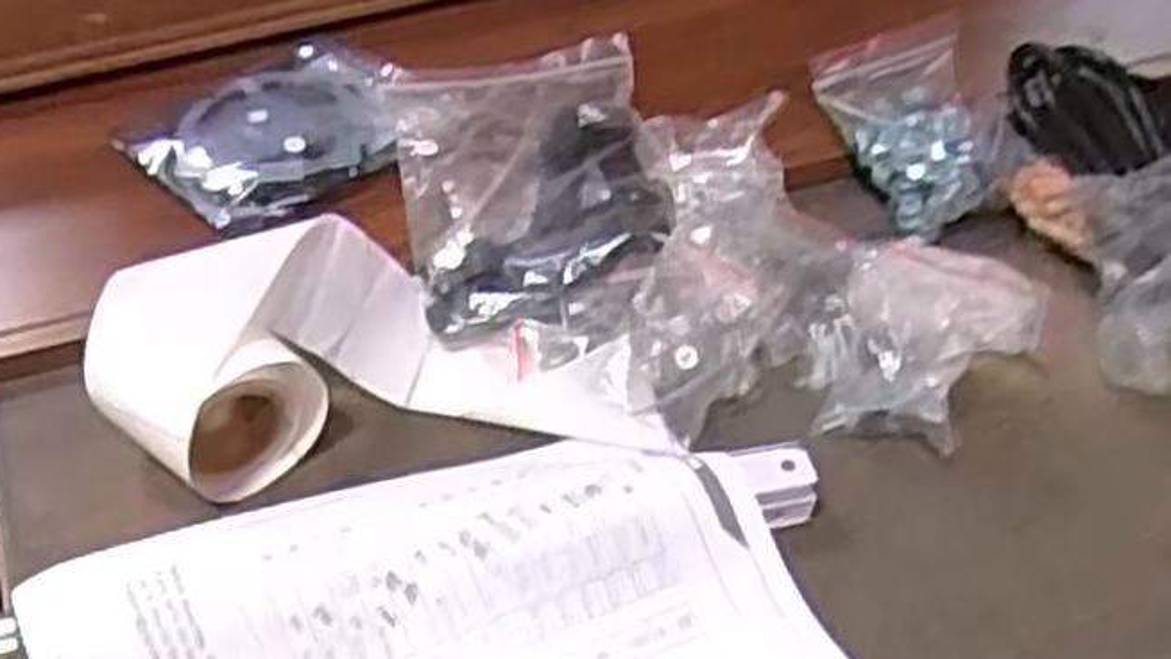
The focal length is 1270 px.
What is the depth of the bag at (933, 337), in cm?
56.2
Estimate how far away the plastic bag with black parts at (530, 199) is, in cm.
62.3
